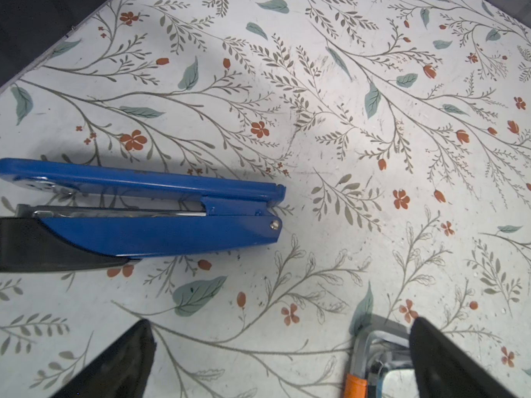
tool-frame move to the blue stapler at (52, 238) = 0.112 m left, then 0.008 m up, then 0.044 m forward.
